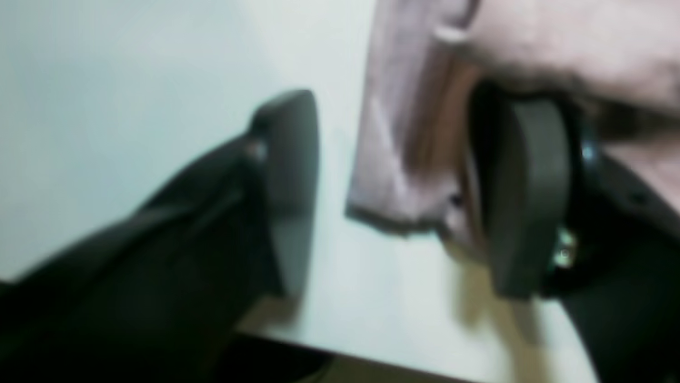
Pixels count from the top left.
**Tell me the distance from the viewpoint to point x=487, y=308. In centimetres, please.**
12.1 cm

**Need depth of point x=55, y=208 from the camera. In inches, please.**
5.7 in

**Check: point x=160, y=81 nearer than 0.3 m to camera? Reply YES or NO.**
YES

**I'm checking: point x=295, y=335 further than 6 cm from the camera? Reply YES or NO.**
YES

